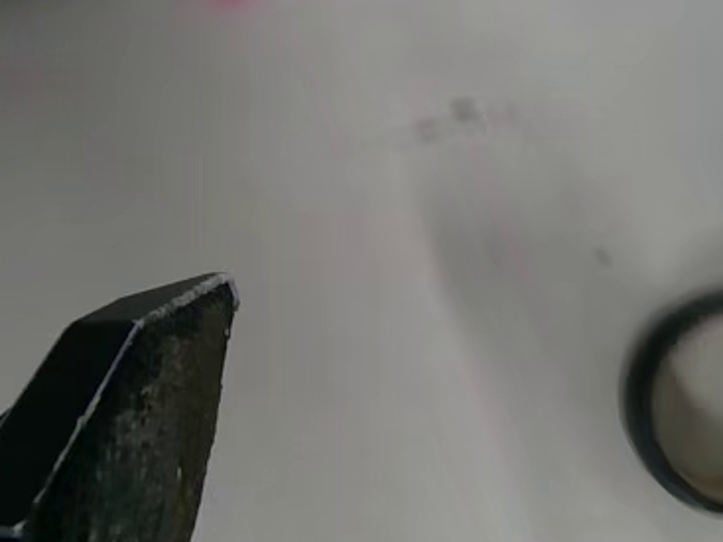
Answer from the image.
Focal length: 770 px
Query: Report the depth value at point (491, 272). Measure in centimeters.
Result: 15.2 centimetres
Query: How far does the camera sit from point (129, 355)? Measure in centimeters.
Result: 7.0 centimetres
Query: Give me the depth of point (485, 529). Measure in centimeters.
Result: 15.2 centimetres
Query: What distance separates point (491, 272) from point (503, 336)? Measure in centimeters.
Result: 1.3 centimetres
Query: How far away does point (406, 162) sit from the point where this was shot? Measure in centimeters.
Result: 15.2 centimetres
